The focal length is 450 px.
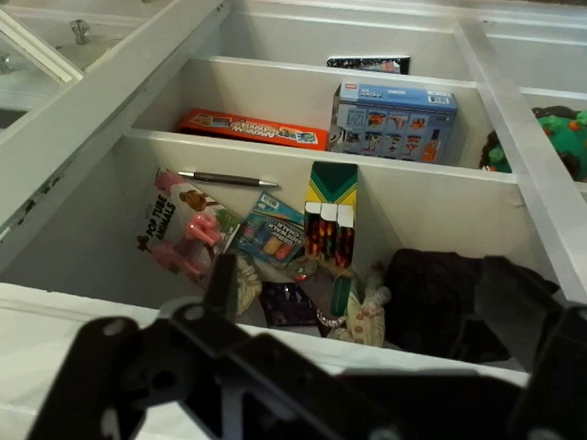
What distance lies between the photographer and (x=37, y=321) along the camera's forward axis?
28.7cm

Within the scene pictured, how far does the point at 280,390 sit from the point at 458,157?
84.4 cm

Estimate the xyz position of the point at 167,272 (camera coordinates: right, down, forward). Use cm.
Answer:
(-21.4, 8.9, 74.7)

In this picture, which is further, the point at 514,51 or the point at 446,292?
the point at 514,51

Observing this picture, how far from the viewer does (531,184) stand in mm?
520

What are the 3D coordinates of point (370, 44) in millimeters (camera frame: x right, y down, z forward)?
(172, -392, 1015)

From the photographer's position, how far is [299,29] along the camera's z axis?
101.8 cm

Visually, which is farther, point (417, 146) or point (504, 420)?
point (417, 146)

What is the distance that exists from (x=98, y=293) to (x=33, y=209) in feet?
0.837

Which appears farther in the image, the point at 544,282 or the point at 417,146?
the point at 417,146

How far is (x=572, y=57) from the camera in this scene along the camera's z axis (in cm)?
97.4

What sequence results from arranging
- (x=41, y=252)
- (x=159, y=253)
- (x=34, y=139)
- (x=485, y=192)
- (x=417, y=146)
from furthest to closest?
1. (x=417, y=146)
2. (x=159, y=253)
3. (x=485, y=192)
4. (x=41, y=252)
5. (x=34, y=139)

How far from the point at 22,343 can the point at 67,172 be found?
0.241 metres

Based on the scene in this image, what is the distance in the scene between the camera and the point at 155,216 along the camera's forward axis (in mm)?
659

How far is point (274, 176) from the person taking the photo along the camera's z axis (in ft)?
1.950

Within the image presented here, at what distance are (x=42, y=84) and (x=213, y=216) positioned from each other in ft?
0.859

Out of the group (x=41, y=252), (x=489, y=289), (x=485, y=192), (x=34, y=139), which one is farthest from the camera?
(x=485, y=192)

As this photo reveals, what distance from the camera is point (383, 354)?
0.316 m

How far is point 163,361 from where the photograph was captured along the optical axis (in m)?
0.110

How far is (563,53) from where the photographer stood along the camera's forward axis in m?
0.971

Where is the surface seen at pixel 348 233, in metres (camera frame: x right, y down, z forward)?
(0.058, 0.014, 0.484)

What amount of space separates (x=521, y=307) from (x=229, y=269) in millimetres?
88

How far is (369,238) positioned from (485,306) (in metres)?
0.482
